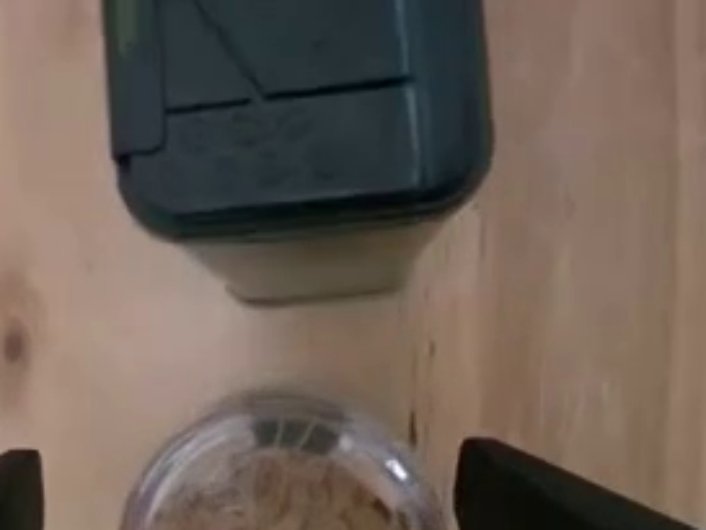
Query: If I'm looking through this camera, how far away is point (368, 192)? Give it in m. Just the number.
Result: 0.069
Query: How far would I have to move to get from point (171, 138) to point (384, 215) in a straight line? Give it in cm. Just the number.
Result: 1.8
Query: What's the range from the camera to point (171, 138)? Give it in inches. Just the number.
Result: 2.7
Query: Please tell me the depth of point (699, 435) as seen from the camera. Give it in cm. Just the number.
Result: 14.9
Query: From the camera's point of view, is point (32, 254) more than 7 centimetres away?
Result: yes
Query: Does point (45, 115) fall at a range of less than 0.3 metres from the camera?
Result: yes
